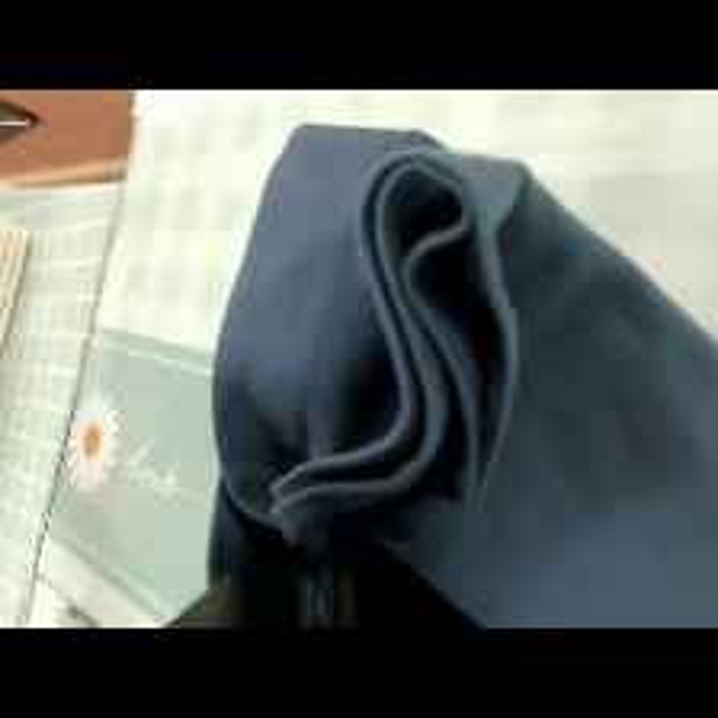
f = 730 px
| distance from camera to the point at <174, 331> | 74.7 cm |
| the point at <88, 501> to the point at <213, 270> dist | 30.9 cm |
| the point at <62, 437> depth value | 88.7 cm |
| the point at <40, 594> depth from viewpoint | 88.3 cm |
| the point at <88, 501> camera distance | 82.8 cm |
